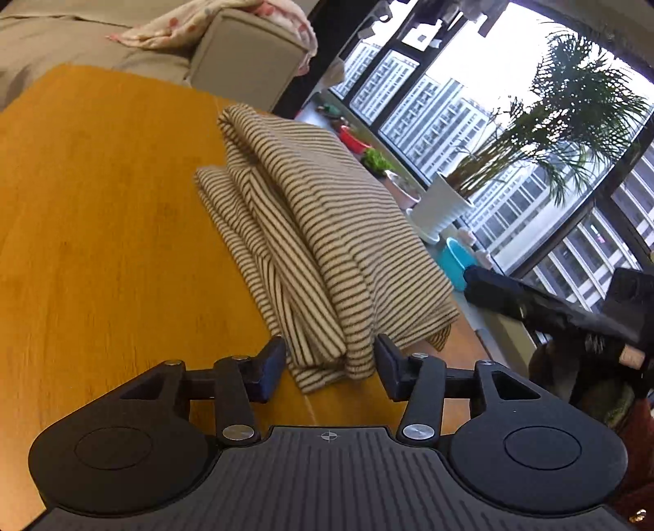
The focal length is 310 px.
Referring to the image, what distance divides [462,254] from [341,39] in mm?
1476

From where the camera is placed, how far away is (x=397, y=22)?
8.351 feet

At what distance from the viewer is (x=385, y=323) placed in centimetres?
15.5

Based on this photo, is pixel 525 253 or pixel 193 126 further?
pixel 525 253

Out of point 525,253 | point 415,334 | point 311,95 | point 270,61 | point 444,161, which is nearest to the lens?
point 415,334

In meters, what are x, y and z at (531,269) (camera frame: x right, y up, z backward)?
(1.406, 0.010, -1.783)

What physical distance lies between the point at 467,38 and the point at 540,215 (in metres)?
1.768

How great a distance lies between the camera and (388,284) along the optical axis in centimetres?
16.1

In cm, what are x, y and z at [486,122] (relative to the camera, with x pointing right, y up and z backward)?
(129.5, 121.8, -205.4)

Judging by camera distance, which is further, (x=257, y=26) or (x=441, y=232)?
(x=441, y=232)

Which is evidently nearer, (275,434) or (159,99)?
(275,434)

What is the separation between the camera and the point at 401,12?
233.5cm

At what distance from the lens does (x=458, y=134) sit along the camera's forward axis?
227.4 centimetres

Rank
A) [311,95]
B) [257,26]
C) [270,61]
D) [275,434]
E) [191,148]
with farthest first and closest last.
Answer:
1. [311,95]
2. [270,61]
3. [257,26]
4. [191,148]
5. [275,434]

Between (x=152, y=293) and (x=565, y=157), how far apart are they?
7.129 ft

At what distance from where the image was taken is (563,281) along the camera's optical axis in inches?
64.42

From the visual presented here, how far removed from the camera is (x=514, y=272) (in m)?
1.863

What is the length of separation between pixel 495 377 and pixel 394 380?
0.038 metres

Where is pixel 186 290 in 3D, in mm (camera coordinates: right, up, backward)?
(-84, -11, -168)

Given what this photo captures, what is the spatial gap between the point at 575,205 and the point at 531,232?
399 millimetres

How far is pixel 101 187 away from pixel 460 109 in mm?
2770

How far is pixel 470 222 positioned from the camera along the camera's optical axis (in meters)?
2.178

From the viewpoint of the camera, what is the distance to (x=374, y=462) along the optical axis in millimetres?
51
